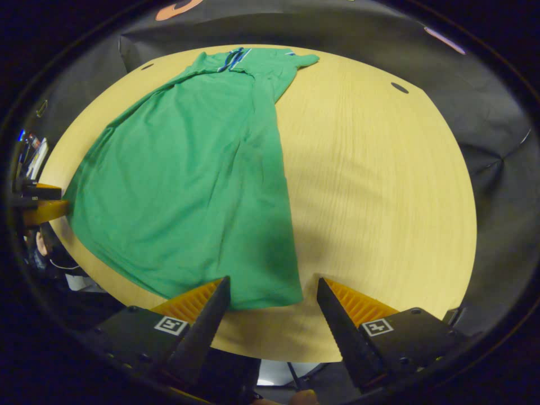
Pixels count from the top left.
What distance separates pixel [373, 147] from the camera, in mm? 190
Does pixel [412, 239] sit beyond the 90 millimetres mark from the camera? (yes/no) Yes.
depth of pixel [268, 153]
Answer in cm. 17.5
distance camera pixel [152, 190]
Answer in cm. 15.3
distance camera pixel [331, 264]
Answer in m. 0.141
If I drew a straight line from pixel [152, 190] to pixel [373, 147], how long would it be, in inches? 10.1
